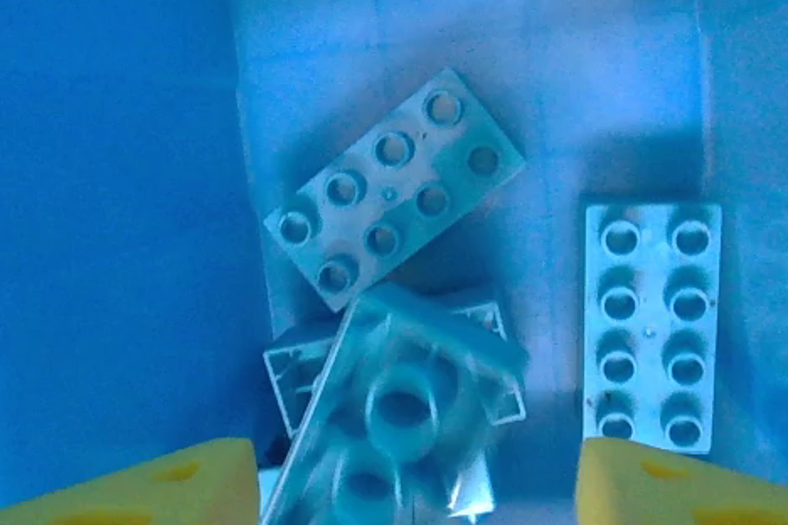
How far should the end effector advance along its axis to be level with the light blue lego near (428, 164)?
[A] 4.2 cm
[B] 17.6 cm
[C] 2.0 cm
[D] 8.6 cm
D
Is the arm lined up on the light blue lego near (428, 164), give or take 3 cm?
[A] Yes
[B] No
A
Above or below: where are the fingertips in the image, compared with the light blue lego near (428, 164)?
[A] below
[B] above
A
